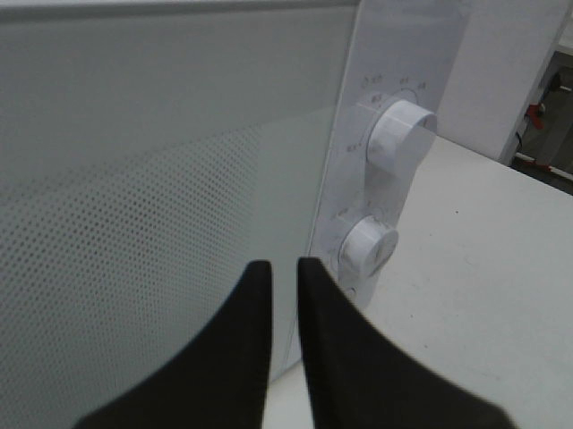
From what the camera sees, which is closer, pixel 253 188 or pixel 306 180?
pixel 253 188

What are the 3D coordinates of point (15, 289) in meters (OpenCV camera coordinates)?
(-0.073, 0.026, 0.121)

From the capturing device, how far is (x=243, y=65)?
0.143 meters

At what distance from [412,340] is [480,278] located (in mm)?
119

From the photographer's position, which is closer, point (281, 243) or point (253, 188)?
point (253, 188)

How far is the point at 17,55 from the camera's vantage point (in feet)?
0.318

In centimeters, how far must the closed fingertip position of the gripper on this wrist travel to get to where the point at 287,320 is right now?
13.8

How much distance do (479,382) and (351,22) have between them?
0.936 ft

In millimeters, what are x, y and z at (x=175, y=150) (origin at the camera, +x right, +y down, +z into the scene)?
(-34, -14, 138)

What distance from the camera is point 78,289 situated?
13.6cm

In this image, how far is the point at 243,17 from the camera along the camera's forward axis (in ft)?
0.442

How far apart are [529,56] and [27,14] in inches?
25.07

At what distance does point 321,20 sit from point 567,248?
1.504ft

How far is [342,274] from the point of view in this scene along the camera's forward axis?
0.271 m

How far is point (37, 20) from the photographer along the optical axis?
0.317 feet

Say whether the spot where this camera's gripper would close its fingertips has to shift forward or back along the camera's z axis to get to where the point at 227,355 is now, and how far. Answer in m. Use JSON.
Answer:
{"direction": "back", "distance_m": 0.046}

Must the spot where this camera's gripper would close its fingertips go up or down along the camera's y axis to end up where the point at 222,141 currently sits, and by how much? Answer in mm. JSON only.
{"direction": "up", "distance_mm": 50}

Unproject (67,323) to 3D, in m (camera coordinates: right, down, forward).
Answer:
(-0.068, 0.040, 0.139)

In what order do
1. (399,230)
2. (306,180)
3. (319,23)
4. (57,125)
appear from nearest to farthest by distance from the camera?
(57,125), (319,23), (306,180), (399,230)

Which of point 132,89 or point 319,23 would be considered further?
point 319,23

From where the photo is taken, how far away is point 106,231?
0.134 m

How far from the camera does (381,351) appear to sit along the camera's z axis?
0.247 feet

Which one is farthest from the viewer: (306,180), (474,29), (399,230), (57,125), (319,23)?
(474,29)

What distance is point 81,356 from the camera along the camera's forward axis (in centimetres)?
15.0

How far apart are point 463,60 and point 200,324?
60.7 centimetres

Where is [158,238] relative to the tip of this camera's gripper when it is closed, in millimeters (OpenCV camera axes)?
(-43, -17, 29)

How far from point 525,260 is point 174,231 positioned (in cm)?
42.2
